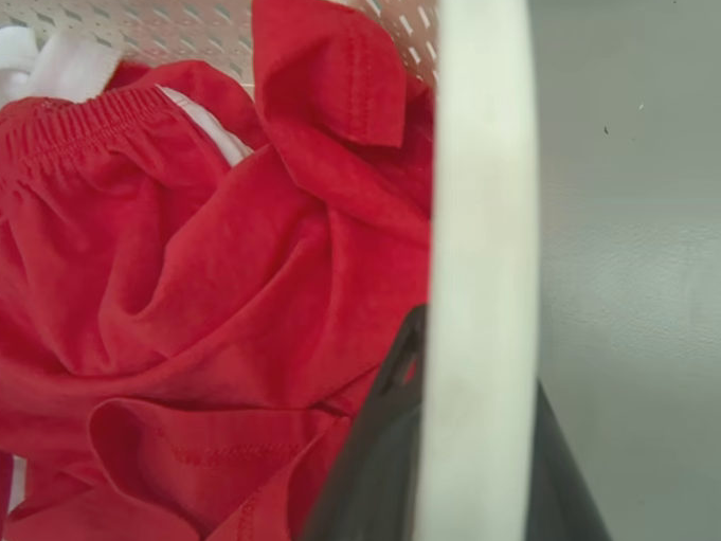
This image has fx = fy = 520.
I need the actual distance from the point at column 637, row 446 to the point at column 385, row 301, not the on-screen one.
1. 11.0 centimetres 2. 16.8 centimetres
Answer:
1. 11.0 centimetres
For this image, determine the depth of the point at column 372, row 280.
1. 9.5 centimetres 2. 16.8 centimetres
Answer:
2. 16.8 centimetres
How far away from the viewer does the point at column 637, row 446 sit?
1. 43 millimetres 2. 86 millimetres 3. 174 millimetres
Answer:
3. 174 millimetres
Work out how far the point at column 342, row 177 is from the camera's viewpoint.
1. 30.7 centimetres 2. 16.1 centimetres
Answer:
2. 16.1 centimetres
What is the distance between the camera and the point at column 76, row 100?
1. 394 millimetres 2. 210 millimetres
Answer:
2. 210 millimetres
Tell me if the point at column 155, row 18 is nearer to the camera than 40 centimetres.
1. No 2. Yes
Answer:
2. Yes
